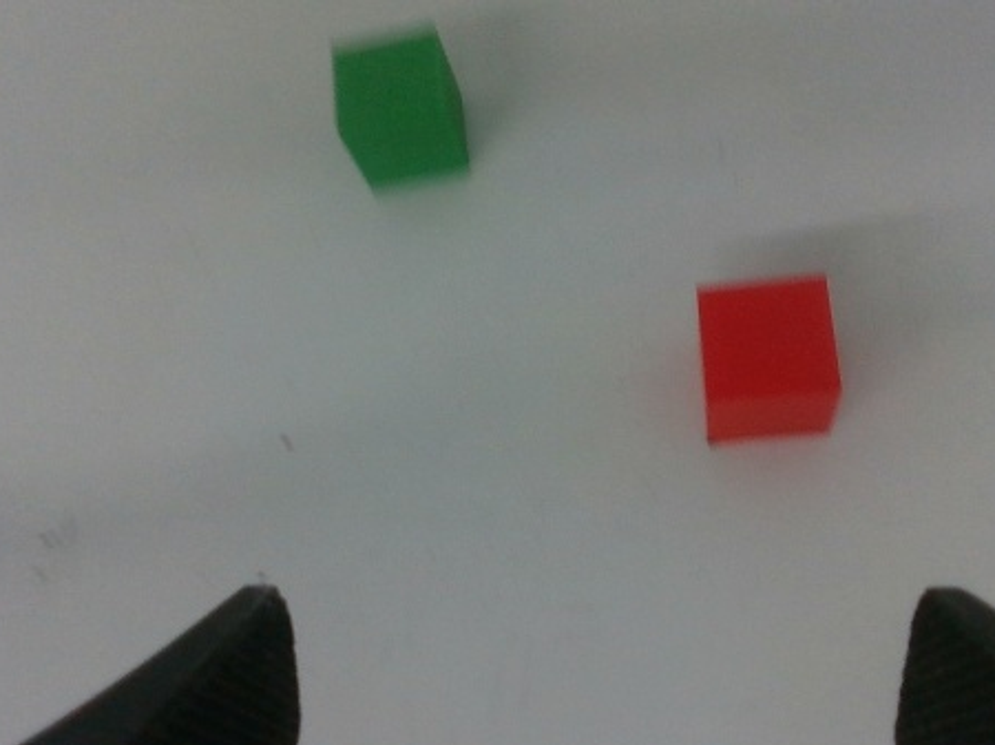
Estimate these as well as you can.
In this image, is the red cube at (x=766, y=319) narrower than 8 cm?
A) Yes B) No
A
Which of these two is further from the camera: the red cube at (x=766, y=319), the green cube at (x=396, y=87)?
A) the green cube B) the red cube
A
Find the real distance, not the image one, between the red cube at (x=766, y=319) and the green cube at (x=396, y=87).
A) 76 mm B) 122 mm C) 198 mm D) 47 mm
C
